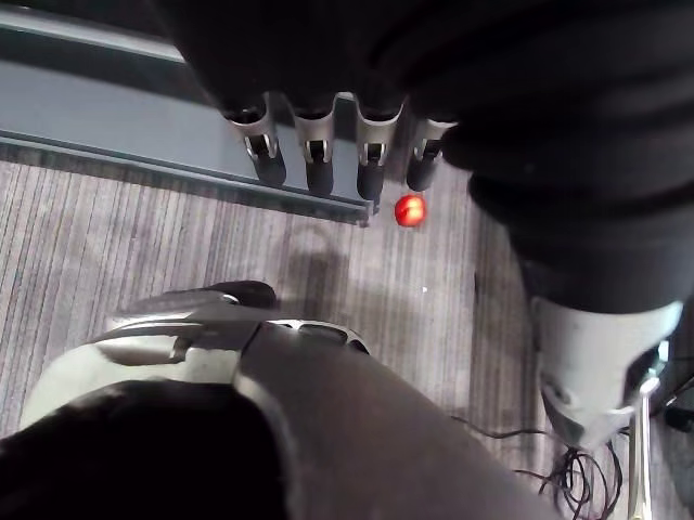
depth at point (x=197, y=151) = 46.0 centimetres
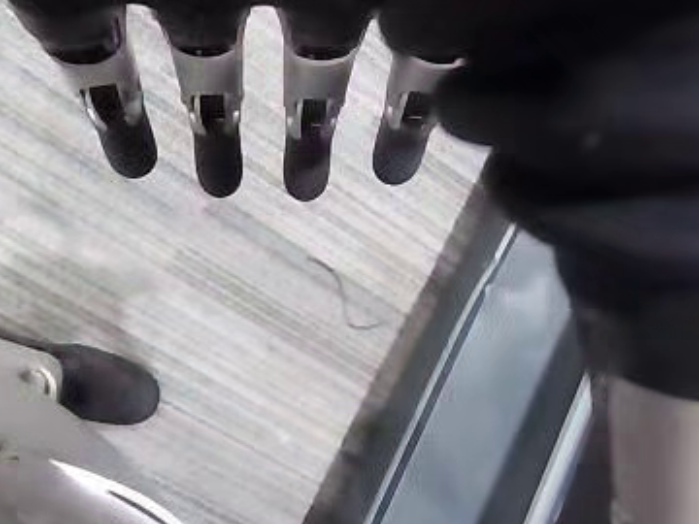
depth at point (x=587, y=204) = 6.7 centimetres
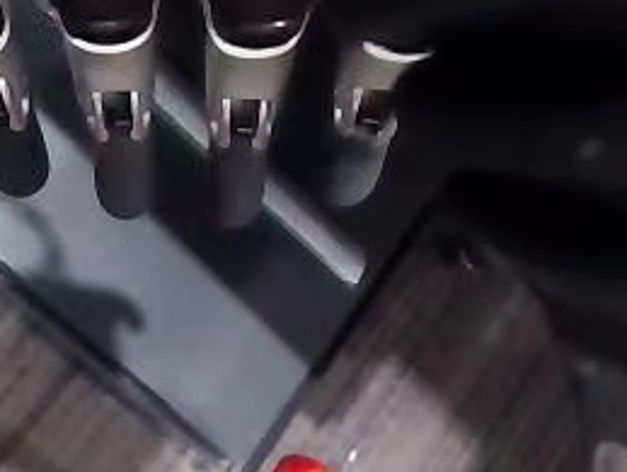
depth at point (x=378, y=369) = 69.8 centimetres
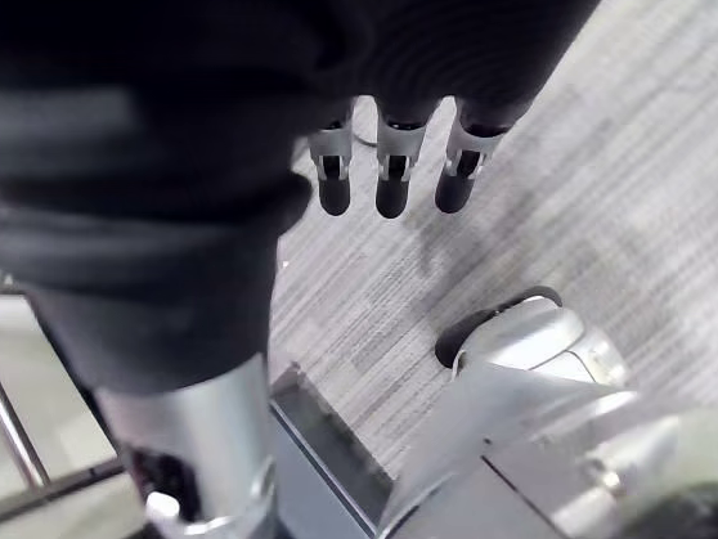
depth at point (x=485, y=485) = 13.5 centimetres
